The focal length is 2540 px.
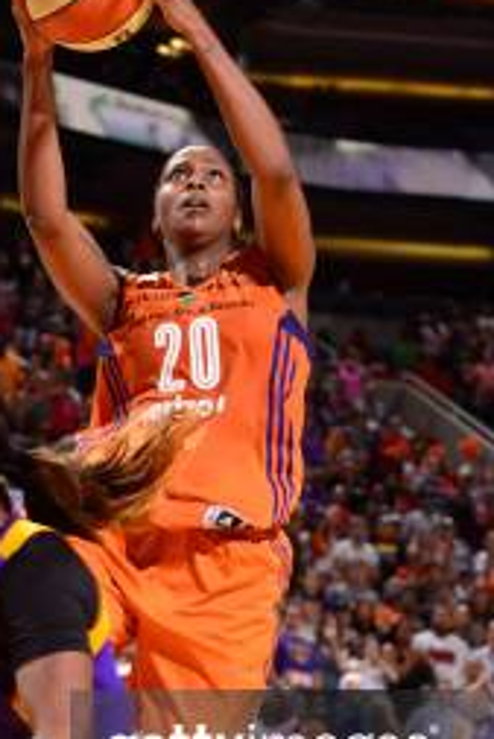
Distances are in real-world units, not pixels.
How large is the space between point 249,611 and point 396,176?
112ft

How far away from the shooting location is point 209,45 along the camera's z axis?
6576 millimetres

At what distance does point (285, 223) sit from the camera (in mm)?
6756

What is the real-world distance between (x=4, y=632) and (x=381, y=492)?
23.3m

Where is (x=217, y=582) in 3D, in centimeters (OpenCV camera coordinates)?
(-8, 55, 658)

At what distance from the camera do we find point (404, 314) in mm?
39867

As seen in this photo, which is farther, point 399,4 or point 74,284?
point 399,4

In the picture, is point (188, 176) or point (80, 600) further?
point (188, 176)

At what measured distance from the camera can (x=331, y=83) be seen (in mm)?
43968

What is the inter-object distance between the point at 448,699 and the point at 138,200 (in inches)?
1007

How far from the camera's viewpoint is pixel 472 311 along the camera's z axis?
39886 mm

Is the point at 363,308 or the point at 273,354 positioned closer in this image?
the point at 273,354

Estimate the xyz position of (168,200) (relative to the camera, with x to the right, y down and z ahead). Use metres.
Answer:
(-0.21, -0.45, 6.74)

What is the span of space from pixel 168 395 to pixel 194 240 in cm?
43

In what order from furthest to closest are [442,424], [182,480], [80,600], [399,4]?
1. [399,4]
2. [442,424]
3. [182,480]
4. [80,600]

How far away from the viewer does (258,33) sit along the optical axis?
140ft

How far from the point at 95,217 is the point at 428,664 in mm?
21644

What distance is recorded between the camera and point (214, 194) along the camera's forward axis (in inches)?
266

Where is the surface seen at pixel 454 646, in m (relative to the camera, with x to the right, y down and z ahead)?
(1.75, 2.33, 21.32)

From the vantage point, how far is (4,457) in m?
5.20

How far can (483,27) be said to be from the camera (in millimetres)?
42790

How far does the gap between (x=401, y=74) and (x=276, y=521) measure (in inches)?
1498

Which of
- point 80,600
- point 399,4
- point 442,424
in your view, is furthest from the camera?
point 399,4
